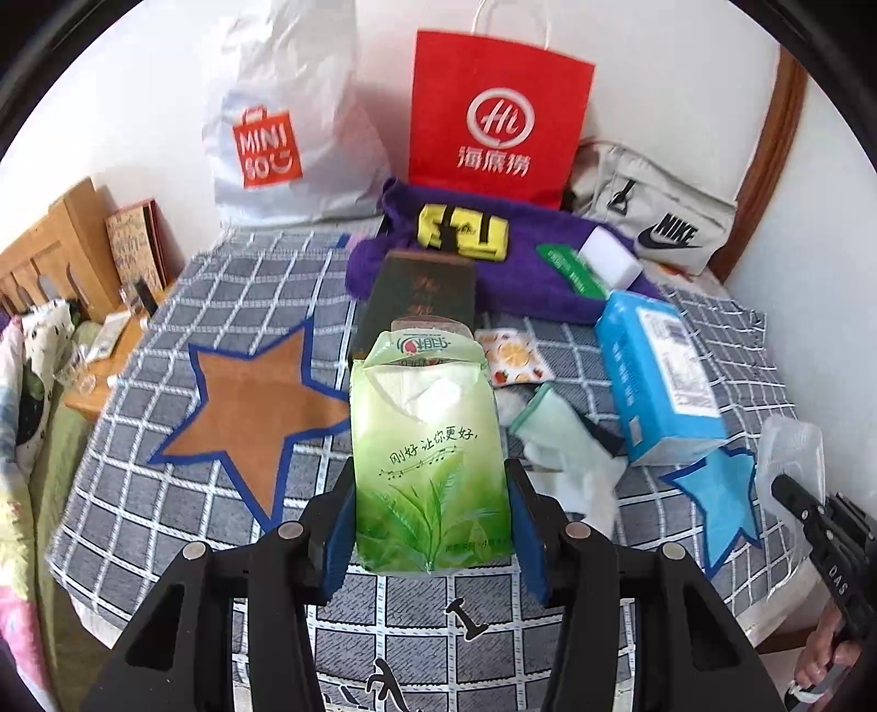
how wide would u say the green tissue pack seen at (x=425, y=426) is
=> About 49 mm.
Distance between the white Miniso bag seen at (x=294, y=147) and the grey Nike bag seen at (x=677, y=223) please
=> About 560 mm.
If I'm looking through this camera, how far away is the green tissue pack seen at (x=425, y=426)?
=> About 109 mm.
